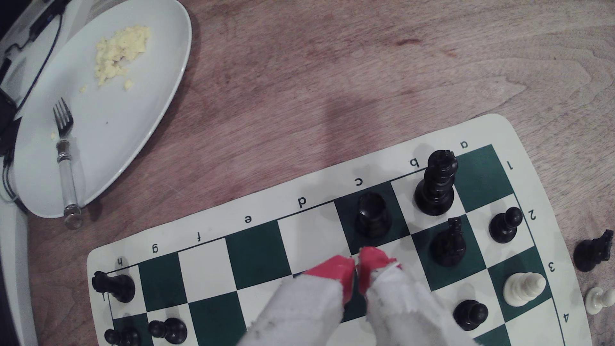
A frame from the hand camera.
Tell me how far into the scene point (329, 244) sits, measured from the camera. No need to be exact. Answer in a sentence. I'd estimate 24 cm.
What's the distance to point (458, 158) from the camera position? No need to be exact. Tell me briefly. About 24 cm.
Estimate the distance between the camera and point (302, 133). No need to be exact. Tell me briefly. Roughly 27 cm from the viewpoint.
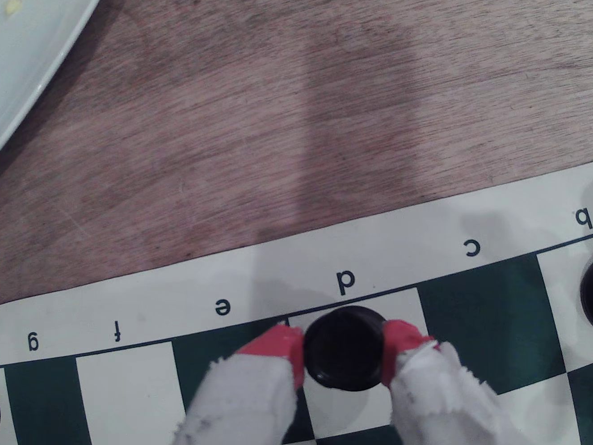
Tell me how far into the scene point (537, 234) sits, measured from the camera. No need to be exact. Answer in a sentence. I'd estimate 15 cm.
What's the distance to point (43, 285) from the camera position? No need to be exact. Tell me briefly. About 18 cm.
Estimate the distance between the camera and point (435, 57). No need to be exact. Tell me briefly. Roughly 17 cm from the viewpoint.
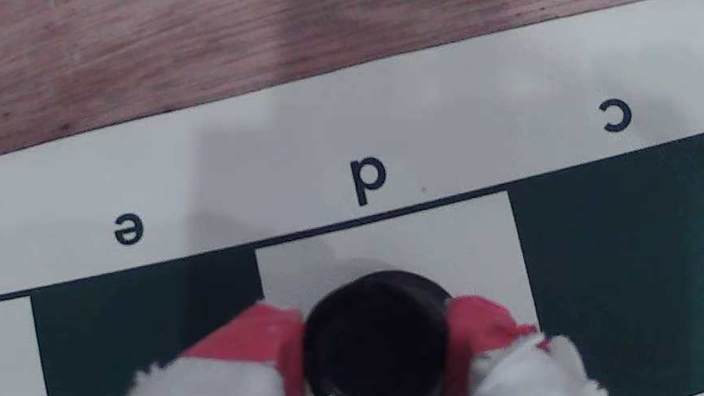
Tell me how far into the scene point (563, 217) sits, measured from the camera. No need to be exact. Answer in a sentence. I'd estimate 14 cm.
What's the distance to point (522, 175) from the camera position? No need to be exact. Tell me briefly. About 14 cm.
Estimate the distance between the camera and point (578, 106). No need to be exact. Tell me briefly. Roughly 14 cm from the viewpoint.
